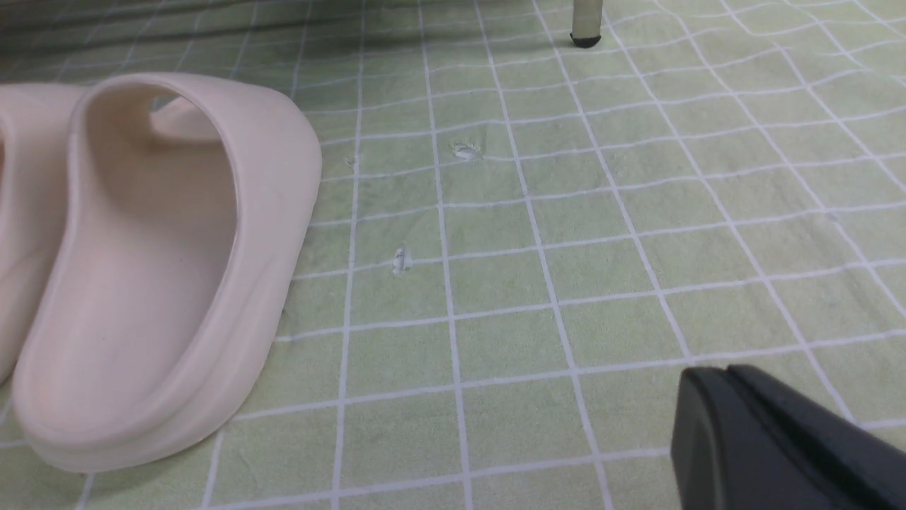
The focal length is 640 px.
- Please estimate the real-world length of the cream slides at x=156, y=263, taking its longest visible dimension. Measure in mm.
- Roughly 189 millimeters.
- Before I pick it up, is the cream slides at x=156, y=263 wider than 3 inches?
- yes
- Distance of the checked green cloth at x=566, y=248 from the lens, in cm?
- Close to 32.8 centimeters.
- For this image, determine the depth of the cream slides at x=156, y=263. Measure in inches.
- Maybe 12.5 inches.
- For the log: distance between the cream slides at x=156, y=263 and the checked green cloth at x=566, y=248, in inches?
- I'd say 8.0 inches.
